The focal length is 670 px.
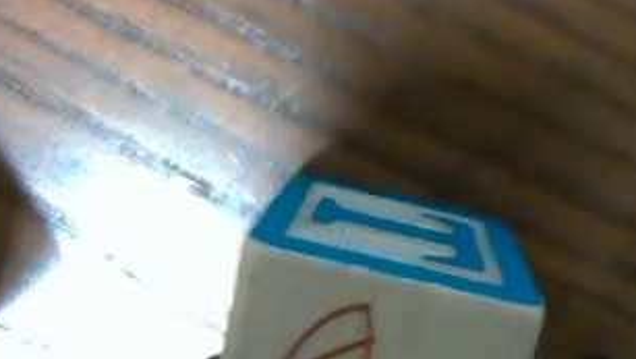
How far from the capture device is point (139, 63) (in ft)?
0.301

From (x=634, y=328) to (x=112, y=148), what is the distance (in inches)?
3.04

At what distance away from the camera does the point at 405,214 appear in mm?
84

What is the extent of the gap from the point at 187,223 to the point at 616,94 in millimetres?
61

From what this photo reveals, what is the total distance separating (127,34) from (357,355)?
53 millimetres

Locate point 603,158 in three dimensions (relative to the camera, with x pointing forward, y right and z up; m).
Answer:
(0.086, 0.038, 0.003)

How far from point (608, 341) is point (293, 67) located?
5.8 centimetres

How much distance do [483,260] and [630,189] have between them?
0.028 metres

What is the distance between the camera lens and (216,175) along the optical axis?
94mm

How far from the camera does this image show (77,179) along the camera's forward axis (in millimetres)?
97

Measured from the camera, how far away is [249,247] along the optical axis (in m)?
0.066

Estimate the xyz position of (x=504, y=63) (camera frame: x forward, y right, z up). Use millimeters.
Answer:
(85, 24, 15)

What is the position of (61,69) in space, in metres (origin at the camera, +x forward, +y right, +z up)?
(0.093, -0.034, 0.015)

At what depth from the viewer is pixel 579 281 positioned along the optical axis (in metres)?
0.091

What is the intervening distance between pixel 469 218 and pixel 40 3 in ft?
0.206

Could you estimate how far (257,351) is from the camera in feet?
0.220

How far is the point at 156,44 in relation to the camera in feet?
0.298

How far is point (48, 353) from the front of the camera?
0.104 meters
